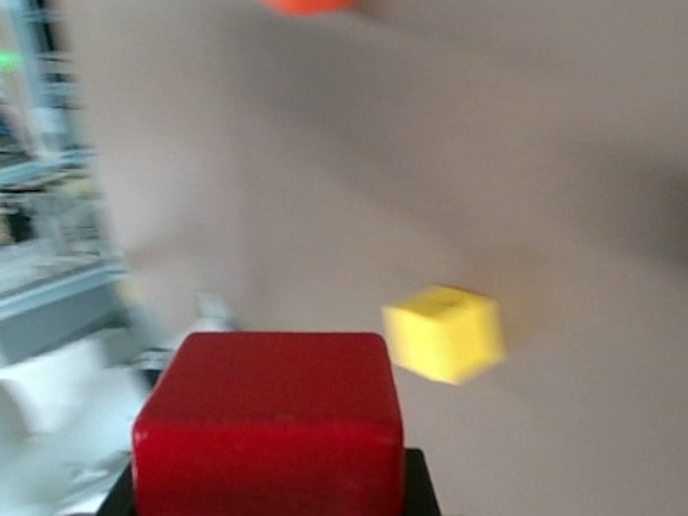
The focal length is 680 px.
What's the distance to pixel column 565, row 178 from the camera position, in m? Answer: Close to 0.384 m.
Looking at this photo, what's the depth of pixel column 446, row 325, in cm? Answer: Close to 46.3 cm.
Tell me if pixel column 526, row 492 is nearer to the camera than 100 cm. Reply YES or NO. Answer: YES
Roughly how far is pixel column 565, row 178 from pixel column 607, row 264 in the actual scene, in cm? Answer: About 5.3 cm apart.
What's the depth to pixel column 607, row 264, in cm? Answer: Close to 38.1 cm.
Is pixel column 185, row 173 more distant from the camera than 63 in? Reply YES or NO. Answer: NO
